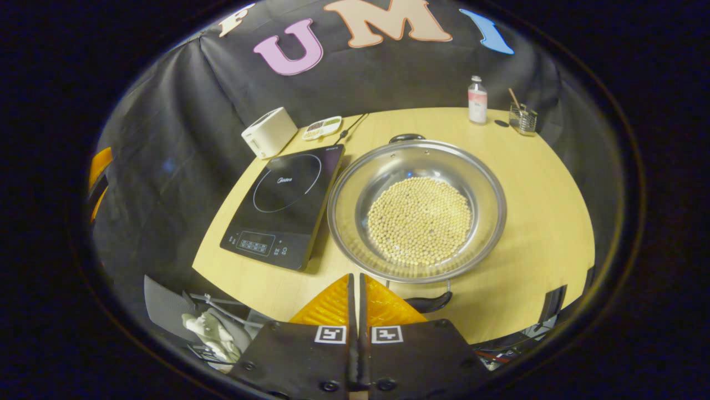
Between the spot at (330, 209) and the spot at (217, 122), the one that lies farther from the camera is the spot at (217, 122).
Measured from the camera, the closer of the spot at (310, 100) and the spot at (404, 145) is the spot at (404, 145).
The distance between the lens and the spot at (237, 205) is 50.8 cm.
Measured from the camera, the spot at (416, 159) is 32.3 cm away.
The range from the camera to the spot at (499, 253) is 21.3 cm.
